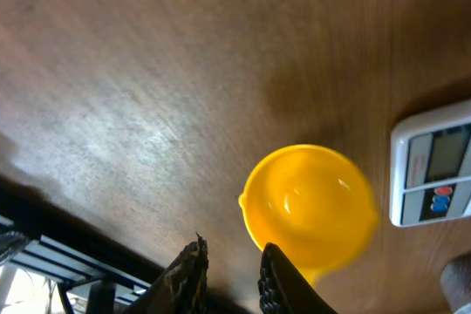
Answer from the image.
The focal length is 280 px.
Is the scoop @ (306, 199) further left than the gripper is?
nope
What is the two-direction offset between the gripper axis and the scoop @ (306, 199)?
0.04m right / 0.02m down
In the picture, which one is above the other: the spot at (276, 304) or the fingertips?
the fingertips
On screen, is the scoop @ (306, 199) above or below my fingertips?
above
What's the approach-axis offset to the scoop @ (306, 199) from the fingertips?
0.06m
